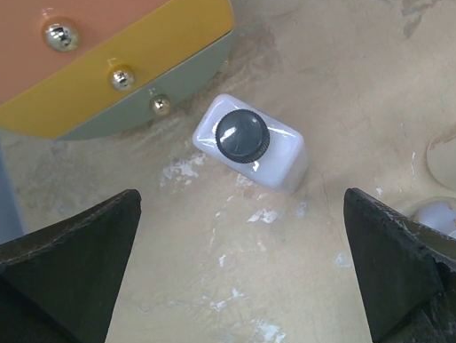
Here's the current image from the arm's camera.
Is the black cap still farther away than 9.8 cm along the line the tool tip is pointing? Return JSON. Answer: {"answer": false}
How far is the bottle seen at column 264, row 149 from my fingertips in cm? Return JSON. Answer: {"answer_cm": 8.7}
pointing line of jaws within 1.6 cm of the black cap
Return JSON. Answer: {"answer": false}
